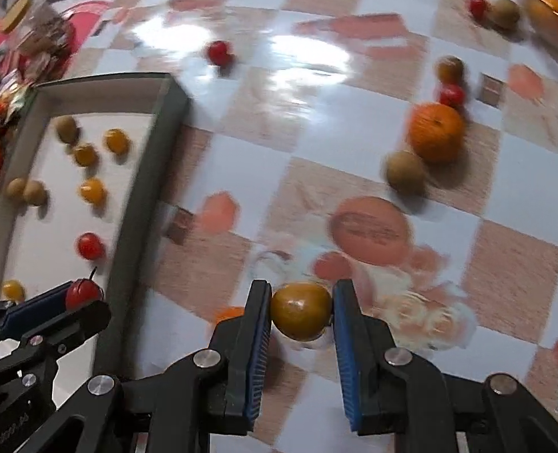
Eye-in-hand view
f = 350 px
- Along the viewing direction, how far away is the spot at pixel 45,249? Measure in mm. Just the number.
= 282
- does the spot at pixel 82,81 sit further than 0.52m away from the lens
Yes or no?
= No.
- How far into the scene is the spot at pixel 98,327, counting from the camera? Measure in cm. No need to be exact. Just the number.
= 16
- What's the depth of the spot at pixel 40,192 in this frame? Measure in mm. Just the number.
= 282
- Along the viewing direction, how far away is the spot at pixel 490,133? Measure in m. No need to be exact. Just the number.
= 0.20
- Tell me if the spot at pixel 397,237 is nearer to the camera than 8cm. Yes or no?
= No.
